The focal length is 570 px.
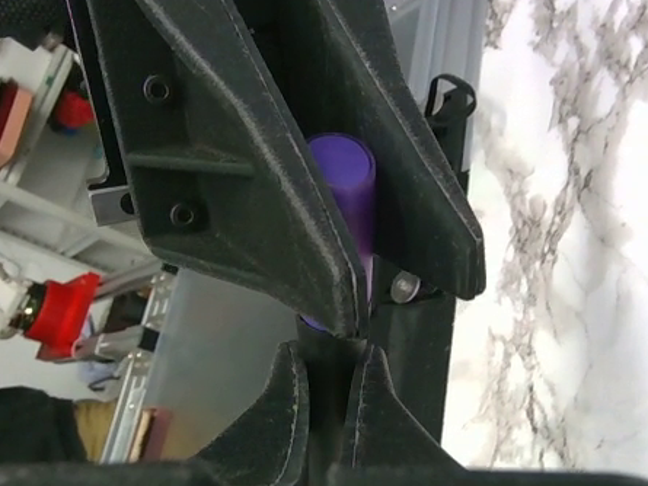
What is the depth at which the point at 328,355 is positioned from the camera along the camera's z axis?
0.402ft

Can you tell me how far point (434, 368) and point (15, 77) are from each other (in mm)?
1990

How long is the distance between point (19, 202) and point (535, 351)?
189.2cm

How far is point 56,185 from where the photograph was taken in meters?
2.287

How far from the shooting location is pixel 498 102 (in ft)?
1.565

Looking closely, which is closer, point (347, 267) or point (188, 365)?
point (347, 267)

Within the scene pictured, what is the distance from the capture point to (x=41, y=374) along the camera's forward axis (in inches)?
77.80

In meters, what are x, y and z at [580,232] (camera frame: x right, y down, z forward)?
(0.168, -0.007, 0.365)

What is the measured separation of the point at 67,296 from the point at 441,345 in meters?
0.800

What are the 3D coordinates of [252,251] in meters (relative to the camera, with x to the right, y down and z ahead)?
(-0.015, 0.002, 0.121)

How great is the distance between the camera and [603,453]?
0.967 ft

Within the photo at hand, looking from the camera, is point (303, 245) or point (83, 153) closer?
point (303, 245)

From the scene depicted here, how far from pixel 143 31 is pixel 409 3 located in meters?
0.579

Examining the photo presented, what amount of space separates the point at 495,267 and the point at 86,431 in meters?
0.912

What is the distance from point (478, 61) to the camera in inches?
20.46

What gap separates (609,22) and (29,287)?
0.955m

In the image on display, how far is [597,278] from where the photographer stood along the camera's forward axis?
34.2 centimetres

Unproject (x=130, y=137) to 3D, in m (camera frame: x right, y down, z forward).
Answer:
(-0.045, -0.024, 0.137)

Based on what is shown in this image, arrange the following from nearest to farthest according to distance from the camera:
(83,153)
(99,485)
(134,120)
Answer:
(99,485), (134,120), (83,153)

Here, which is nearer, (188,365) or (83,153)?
(188,365)

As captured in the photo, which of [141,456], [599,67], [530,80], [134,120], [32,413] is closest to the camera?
[134,120]

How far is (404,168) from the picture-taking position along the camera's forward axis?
4.23 inches

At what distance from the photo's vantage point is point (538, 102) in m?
0.443
